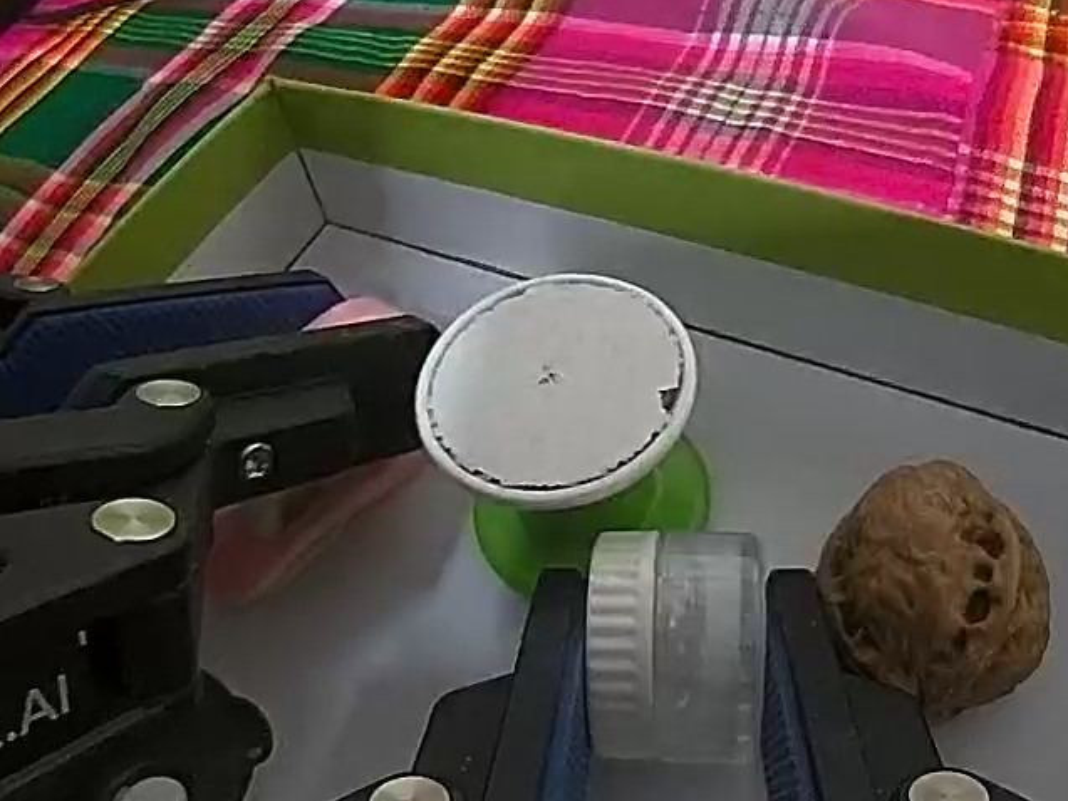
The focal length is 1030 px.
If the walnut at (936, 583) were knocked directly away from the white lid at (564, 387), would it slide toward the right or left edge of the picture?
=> Right
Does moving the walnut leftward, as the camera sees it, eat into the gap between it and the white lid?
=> Yes
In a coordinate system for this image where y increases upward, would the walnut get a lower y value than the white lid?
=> Yes
